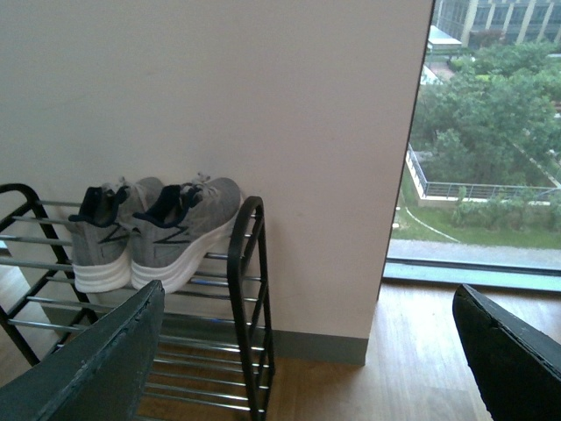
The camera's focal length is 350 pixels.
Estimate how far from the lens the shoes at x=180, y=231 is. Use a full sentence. From the viewpoint of this photo, the shoes at x=180, y=231 is 18.7 inches away.
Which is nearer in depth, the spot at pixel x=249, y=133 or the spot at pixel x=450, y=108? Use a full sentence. Weighing the spot at pixel x=249, y=133 against the spot at pixel x=450, y=108 for camera distance, the nearer is the spot at pixel x=249, y=133.
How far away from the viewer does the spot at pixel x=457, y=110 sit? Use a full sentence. The z-distance from the camera to the spot at pixel x=457, y=110 is 36.0 inches.
